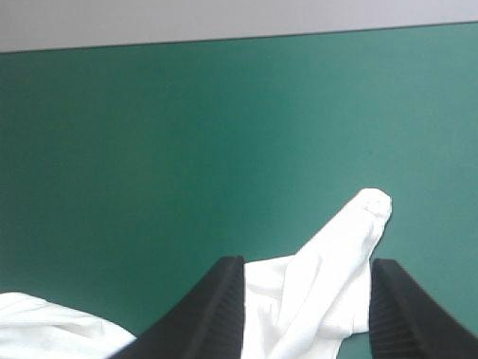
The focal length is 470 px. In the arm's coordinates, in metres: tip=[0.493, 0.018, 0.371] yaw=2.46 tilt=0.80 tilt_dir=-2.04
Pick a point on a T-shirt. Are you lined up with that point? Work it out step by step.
T-shirt: at (354, 223)
Going straight down, the gripper lands at: (376, 348)
Error right in the picture ≈ -0.014 m
Error up in the picture ≈ 0.101 m
Picture right, in the arm's axes = (cos(yaw), sin(yaw)) = (cos(2.46), sin(2.46)) = (-0.777, 0.630)
Picture up, in the arm's axes = (-sin(yaw), cos(yaw)) = (-0.630, -0.777)
Move = error right × picture right + error up × picture up = -0.014 × (-0.777, 0.630) + 0.101 × (-0.630, -0.777) = (-0.053, -0.087) m
New position = tip + move = (0.493, 0.018) + (-0.053, -0.087) = (0.440, -0.069) m
Length of the move = √((-0.053)² + (-0.087)²) = 0.102 m
Lined up (within 0.02 m)? 0.102 ≥ 0.02, so no
